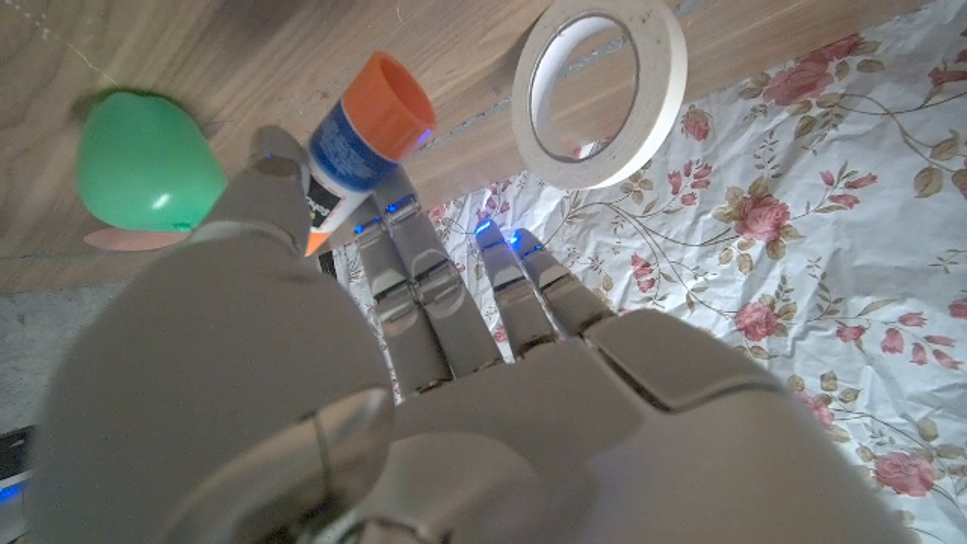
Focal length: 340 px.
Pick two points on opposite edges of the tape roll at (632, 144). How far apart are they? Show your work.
True size ≈ 11.3 cm
Edge pixels: (512, 94), (683, 94)
Size in the image = 683 - 512 = 171 px
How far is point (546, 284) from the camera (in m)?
0.124
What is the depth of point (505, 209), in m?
0.635
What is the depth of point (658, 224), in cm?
50.2
